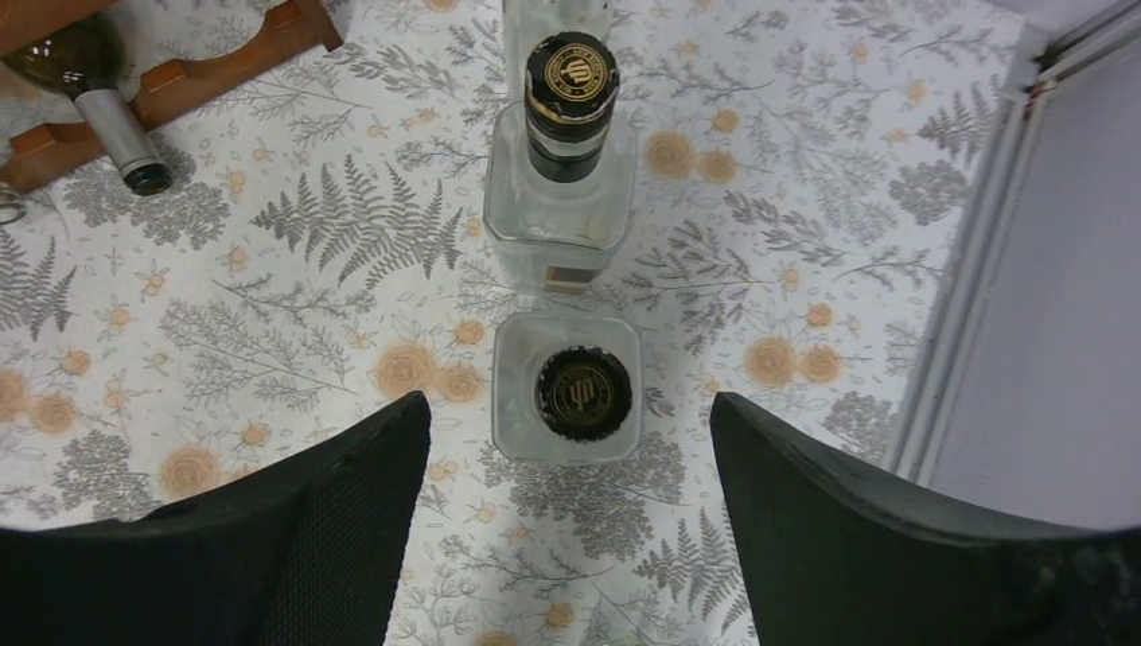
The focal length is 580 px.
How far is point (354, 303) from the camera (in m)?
0.438
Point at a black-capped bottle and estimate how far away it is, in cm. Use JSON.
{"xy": [564, 141], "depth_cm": 18.6}
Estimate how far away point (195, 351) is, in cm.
42.7
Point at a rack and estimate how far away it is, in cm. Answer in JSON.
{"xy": [57, 147], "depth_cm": 39.8}
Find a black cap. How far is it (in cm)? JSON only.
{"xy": [584, 400], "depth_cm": 16.4}
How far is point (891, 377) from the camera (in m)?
0.462
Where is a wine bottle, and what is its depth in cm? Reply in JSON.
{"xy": [73, 61], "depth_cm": 38.4}
